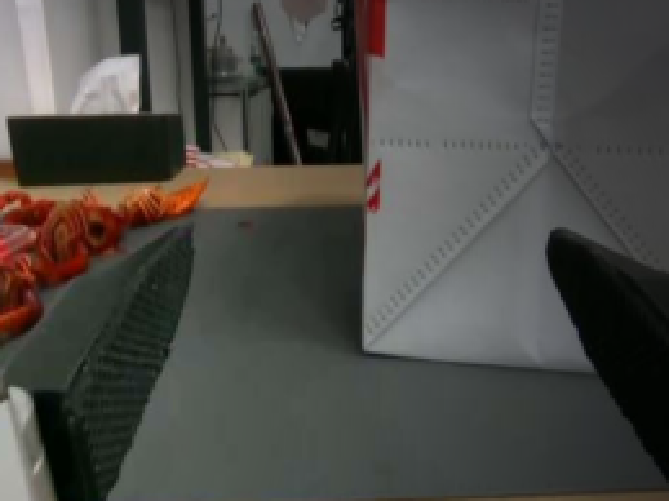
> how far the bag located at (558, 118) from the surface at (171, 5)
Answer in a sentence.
The actual distance between the bag located at (558, 118) and the surface at (171, 5) is close to 1112 millimeters.
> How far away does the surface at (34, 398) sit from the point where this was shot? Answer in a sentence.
The surface at (34, 398) lies at roughly 75 millimeters from the camera.
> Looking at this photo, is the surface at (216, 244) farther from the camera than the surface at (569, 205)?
Yes.
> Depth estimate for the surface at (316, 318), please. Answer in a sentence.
The distance between the lens and the surface at (316, 318) is 326 millimeters.
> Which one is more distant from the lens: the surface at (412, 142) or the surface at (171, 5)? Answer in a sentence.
Of the surface at (412, 142) and the surface at (171, 5), the one with the larger depth is the surface at (171, 5).
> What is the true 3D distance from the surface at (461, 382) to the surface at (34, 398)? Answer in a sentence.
The Euclidean distance from the surface at (461, 382) to the surface at (34, 398) measures 222 millimeters.
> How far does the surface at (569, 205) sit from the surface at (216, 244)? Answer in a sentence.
Taking depth into account, the surface at (216, 244) and the surface at (569, 205) are 323 millimeters apart.
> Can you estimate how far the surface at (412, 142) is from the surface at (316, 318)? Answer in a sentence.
From the surface at (316, 318) to the surface at (412, 142) it is 123 millimeters.
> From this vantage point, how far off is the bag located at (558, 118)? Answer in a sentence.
The camera is separated from the bag located at (558, 118) by 239 millimeters.
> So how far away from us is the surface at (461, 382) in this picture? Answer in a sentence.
In this image, the depth of the surface at (461, 382) is roughly 260 millimeters.
